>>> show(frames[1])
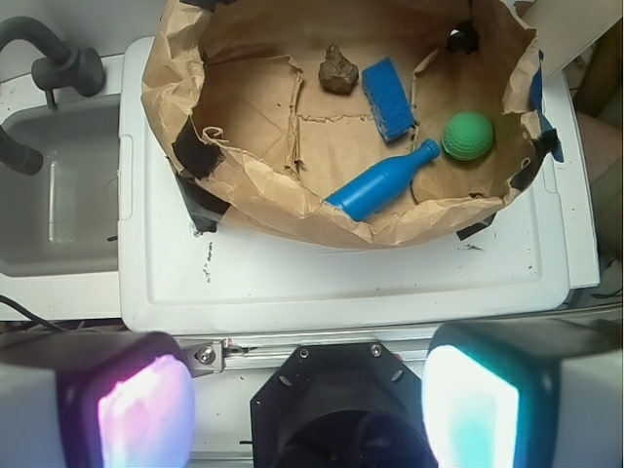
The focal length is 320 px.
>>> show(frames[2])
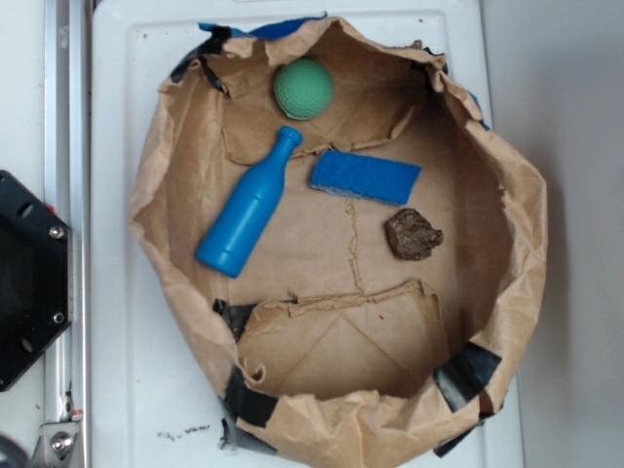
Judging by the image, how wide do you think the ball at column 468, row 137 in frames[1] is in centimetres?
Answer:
To fit around the ball at column 468, row 137 in frames[1], the fingers should spread 4.1 cm.
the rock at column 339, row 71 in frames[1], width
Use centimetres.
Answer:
The physical width of the rock at column 339, row 71 in frames[1] comes out to 3.6 cm.
